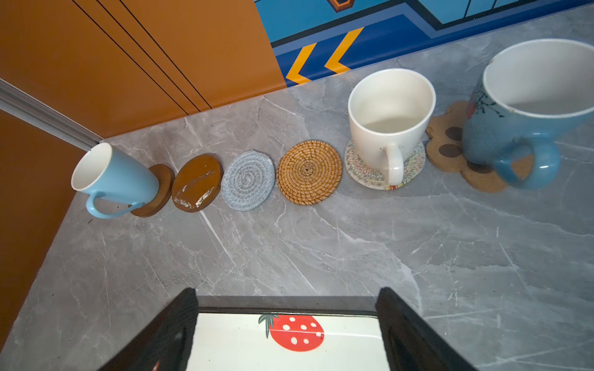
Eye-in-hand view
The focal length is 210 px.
Input: What lateral and vertical jog brings the TCP onto the line toward the white cup near [393, 97]?
(A) left by 4.9in, up by 2.3in (B) right by 4.9in, up by 2.3in (C) right by 4.9in, down by 2.3in (D) left by 4.9in, down by 2.3in
Output: B
Input: How far sideways must you move the gripper to be aligned with the floral blue cup near [531, 101]?
(A) right by 9.9in (B) left by 9.9in
Output: A
Input: Is the tan woven round positioned less than 20in from the arm's fingertips?
(A) Yes (B) No
Output: A
Input: How far does the arm still need to advance before the fingertips are even with the floral blue cup near [531, 101]?
(A) 3.8in (B) 6.4in
Output: B
Input: Are my fingertips within 7in of the bare brown coaster near [444, 128]?
(A) Yes (B) No
Output: B
Input: How far are the tips of the gripper jaws from the grey woven coaster near [248, 176]?
(A) 11.2in (B) 16.0in (C) 7.9in
Output: A
